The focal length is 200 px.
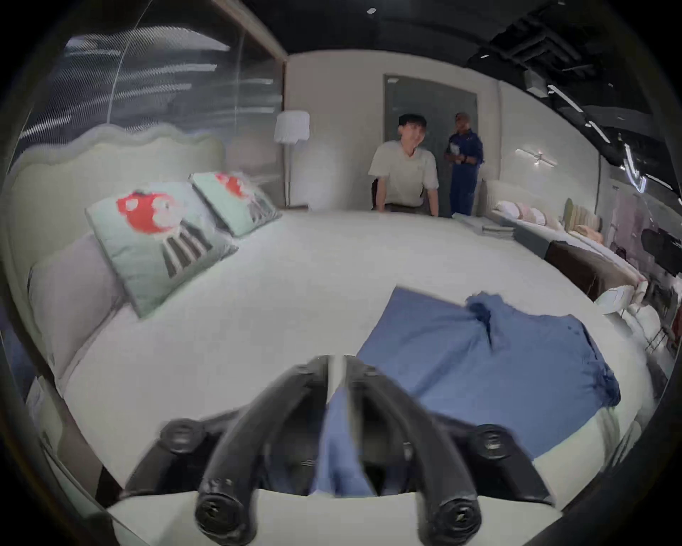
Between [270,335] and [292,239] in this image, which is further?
[292,239]

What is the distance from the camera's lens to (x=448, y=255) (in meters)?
0.652

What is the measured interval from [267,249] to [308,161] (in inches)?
89.07

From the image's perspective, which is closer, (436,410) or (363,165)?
(436,410)

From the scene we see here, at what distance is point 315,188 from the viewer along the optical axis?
2583mm

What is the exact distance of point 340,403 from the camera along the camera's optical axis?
0.218 m

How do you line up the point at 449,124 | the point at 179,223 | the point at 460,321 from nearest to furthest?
the point at 460,321 < the point at 179,223 < the point at 449,124

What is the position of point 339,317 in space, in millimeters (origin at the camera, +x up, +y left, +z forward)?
(-83, 4, 365)

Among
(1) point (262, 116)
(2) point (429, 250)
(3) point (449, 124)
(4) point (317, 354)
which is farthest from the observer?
(3) point (449, 124)

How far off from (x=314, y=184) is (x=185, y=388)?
2724 mm

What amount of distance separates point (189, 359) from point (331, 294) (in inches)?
12.13

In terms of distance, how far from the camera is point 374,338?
0.318 m

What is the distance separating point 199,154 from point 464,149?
2.546 m

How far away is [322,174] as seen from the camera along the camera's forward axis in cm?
249.2

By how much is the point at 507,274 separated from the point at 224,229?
1.140 meters

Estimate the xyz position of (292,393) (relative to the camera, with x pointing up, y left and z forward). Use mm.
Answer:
(-50, 20, 72)

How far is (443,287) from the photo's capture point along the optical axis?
0.461 metres

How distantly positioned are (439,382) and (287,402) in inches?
9.96

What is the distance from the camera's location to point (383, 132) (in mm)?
2215

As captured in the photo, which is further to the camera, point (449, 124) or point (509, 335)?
point (449, 124)

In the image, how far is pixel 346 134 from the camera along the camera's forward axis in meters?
2.252

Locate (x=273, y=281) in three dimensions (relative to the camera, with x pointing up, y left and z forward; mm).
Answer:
(-22, 166, 473)

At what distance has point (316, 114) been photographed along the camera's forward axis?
7.050 feet
